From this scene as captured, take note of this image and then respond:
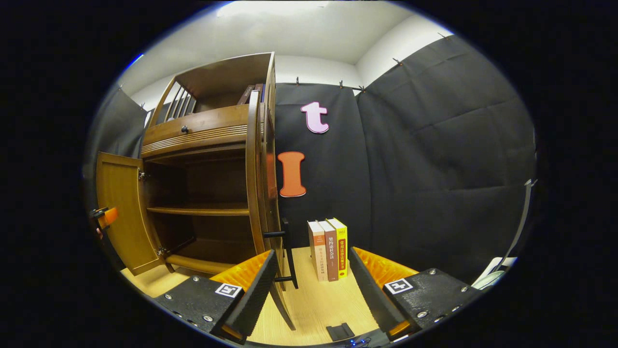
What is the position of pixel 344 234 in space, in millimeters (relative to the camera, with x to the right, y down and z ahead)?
(123, 239, 527)

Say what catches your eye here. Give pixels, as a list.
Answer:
- shoe cabinet [212, 159]

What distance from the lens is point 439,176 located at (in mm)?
585

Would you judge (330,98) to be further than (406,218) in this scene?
Yes

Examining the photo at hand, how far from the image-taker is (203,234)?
0.752 metres

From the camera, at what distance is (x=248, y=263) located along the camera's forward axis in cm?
10.9

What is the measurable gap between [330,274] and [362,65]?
2770 mm

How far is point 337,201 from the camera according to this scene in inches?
41.63

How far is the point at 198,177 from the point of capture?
75.7 centimetres

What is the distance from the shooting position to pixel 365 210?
1.067 metres

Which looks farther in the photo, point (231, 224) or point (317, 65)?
point (317, 65)

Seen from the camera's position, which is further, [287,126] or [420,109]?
[287,126]

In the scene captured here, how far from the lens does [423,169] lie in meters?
0.684

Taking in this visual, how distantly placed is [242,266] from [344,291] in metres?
0.564

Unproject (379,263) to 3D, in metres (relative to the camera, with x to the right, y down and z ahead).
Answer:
(0.057, 0.081, 0.101)

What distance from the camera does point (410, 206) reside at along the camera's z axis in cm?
76.1

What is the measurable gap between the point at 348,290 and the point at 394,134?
101.2cm

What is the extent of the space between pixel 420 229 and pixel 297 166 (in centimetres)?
90.0
